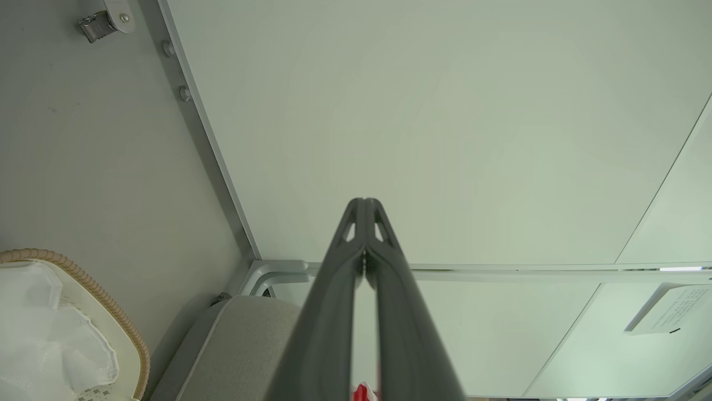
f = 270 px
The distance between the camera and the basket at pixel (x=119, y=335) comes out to 366 mm.
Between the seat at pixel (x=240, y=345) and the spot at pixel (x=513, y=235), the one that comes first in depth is the seat at pixel (x=240, y=345).
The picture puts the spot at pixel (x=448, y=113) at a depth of 549 mm.
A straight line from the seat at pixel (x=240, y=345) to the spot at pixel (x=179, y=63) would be 600 mm long.
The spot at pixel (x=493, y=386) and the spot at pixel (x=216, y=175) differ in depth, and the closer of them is the spot at pixel (x=216, y=175).
